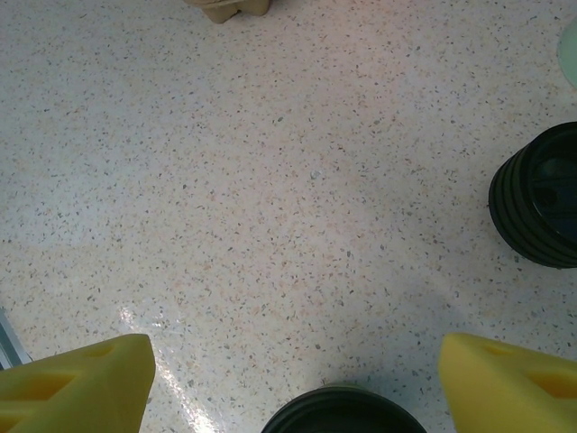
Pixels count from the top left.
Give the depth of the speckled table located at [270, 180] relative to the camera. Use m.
0.305 m.

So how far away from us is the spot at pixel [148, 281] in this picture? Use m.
0.296 m.

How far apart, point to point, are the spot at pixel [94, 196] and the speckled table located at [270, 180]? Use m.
0.167 m.

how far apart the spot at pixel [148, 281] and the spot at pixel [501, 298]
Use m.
0.276 m.

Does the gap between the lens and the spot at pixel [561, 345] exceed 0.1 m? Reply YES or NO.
YES.

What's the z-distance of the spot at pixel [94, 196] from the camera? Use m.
0.325 m.

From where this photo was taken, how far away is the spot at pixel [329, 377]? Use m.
0.257 m.

